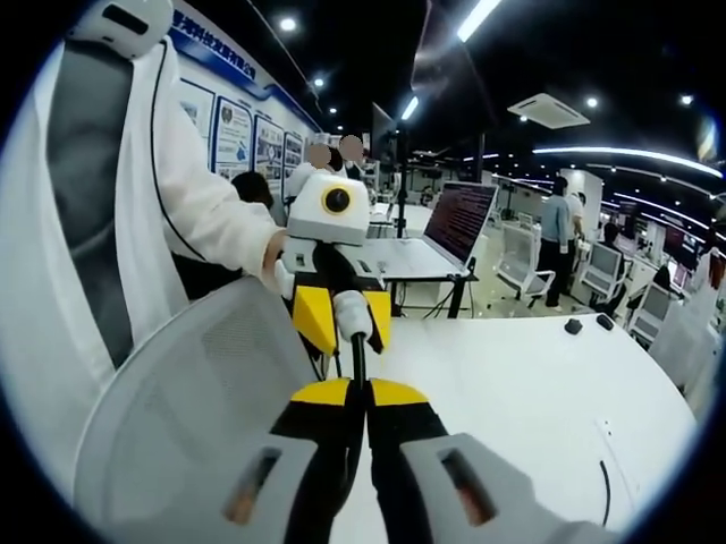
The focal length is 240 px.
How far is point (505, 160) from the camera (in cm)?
472.5
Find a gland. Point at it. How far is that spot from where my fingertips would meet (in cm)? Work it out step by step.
Where the fingertips would meet: at (370, 382), depth ≈ 12.5 cm
Gland: at (349, 314), depth ≈ 13.6 cm
Ahead = object depth − fingertip depth = 13.6 − 12.5 = 1.1 cm
Right of the fingertips ≈ -1.2 cm
Down from the fingertips ≈ -3.8 cm
Straight-line distance = √(ahead² + right² + down²) = √(1.1² + (-1.2)² + (-3.8)²) = 4.1 cm
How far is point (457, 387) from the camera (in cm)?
41.7
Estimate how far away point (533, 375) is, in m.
0.418
